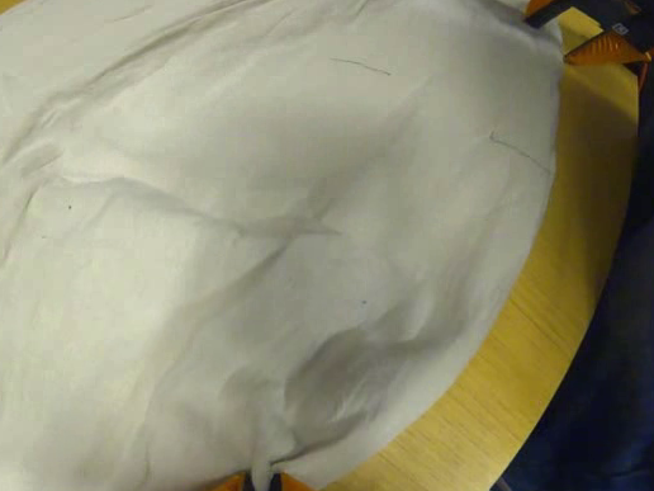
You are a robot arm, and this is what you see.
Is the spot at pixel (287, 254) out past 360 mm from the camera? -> No.
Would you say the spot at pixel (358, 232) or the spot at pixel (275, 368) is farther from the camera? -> The spot at pixel (358, 232).
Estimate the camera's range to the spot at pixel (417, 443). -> Around 137 mm.
